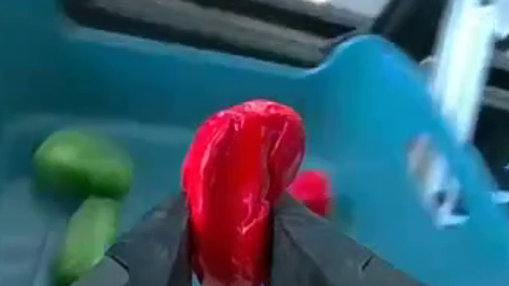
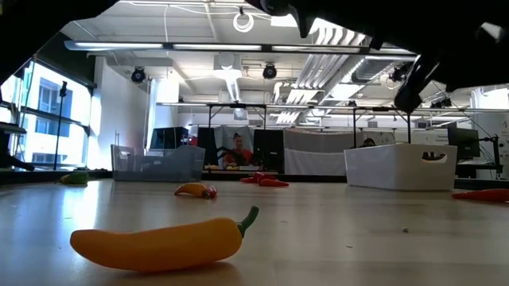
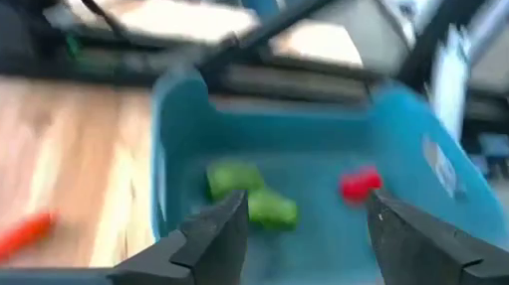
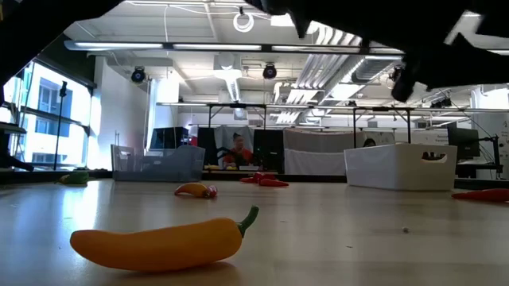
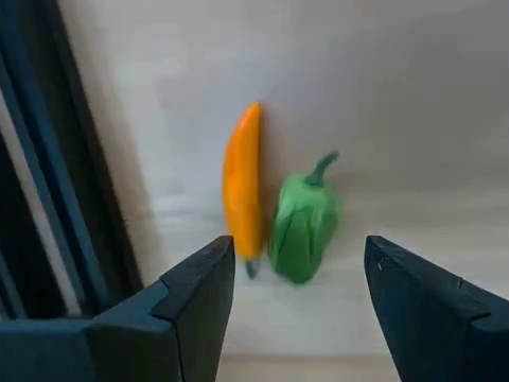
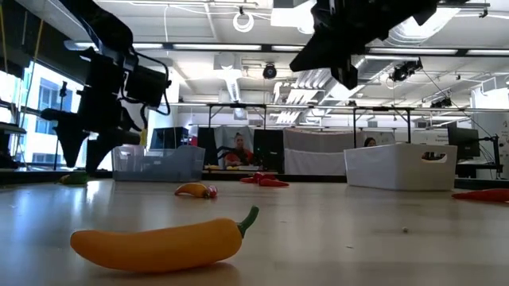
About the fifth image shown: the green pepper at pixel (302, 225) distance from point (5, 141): 14.2 centimeters.
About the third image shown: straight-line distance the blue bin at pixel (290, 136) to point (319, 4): 11.0 centimeters.
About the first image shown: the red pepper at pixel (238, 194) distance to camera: 9.2 centimeters.
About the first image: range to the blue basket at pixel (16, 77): 20.7 centimeters.
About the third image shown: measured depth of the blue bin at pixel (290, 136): 26.8 centimeters.
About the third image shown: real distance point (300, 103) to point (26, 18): 23.7 centimeters.
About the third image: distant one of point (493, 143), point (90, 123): Point (493, 143).
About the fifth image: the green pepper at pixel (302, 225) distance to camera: 11.7 centimeters.
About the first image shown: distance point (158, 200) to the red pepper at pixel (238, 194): 15.5 centimeters.
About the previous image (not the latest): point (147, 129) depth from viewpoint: 14.3 centimeters.
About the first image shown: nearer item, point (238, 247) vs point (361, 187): Point (238, 247).
